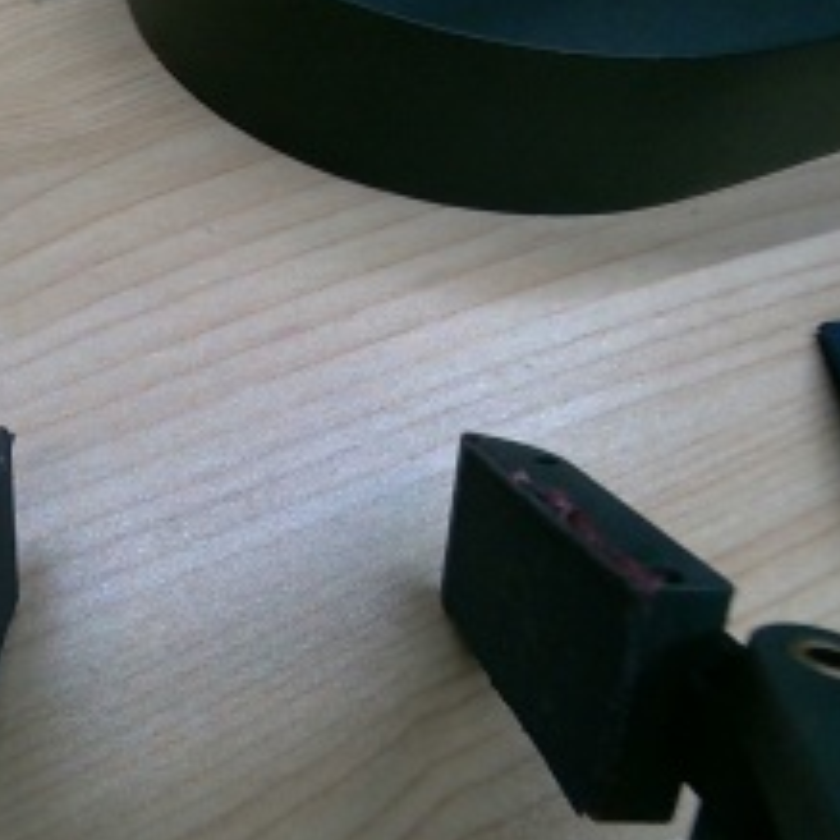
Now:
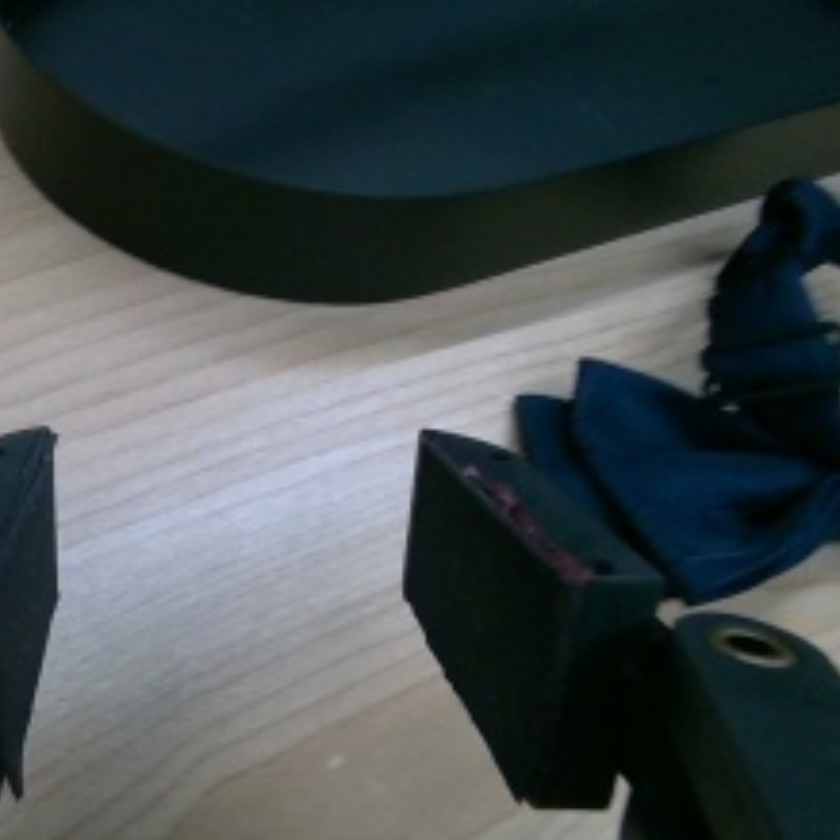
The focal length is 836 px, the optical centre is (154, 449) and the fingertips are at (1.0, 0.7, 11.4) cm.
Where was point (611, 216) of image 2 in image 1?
out of view
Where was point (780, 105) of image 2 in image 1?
out of view
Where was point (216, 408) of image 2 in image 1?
[423, 346]
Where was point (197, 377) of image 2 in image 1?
[396, 308]
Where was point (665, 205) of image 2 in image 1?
out of view
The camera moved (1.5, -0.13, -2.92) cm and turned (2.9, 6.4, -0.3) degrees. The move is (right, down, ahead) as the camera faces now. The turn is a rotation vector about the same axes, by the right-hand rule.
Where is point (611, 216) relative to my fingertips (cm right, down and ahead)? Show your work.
In image 1: out of view, so can't triangulate
Estimated depth ≈ 19.0 cm
Right of the camera ≈ 10.5 cm
Down from the camera ≈ -5.4 cm
From the fingertips = (right, down, depth) − fingertips = (10.5, -5.4, 19.0) − (1.0, 0.7, 11.4) = (9.5, -6.1, 7.6) cm
Is that point where the fingertips would close? no
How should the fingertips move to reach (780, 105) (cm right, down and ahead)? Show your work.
In image 1: out of view, so can't triangulate
Estimated depth ≈ 24.2 cm
Right of the camera ≈ 18.4 cm
Down from the camera ≈ -10.1 cm
From the fingertips = (right, down, depth) − fingertips = (18.4, -10.1, 24.2) − (1.0, 0.7, 11.4) = (17.4, -10.8, 12.8) cm
Is that point where the fingertips would close? no
